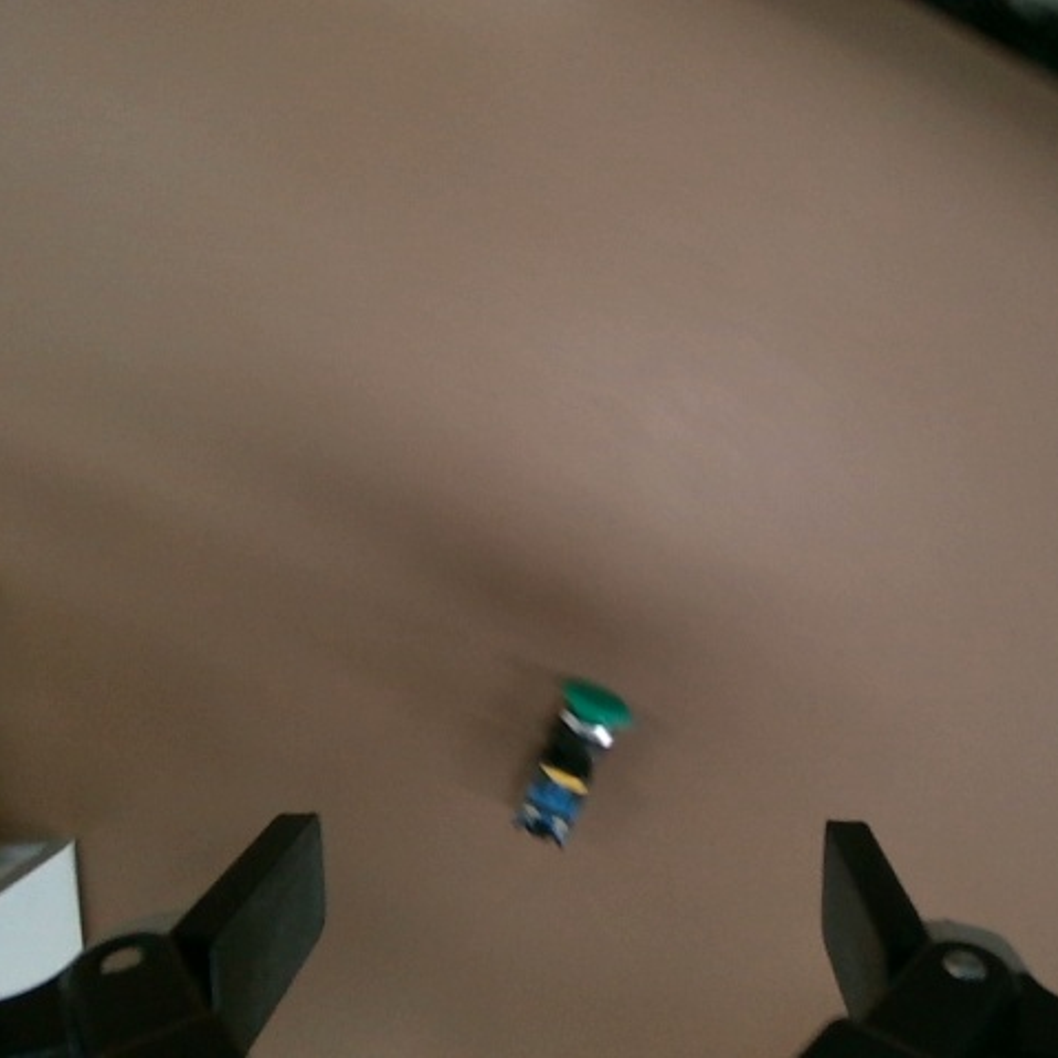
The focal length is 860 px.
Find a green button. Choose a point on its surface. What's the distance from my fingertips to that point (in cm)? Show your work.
Where the fingertips would meet: at (581, 842), depth ≈ 16.4 cm
Green button: at (570, 760), depth ≈ 44.0 cm
Ahead = object depth - fingertip depth = 44.0 - 16.4 = 27.6 cm
Right of the fingertips ≈ -2.3 cm
Down from the fingertips ≈ 5.8 cm
Distance = sqrt(ahead^2 + right^2 + down^2) = sqrt(27.6^2 + (-2.3)^2 + 5.8^2) = 28.3 cm
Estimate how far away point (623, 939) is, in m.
0.481
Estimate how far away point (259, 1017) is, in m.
0.125
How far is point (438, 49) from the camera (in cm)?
43.2
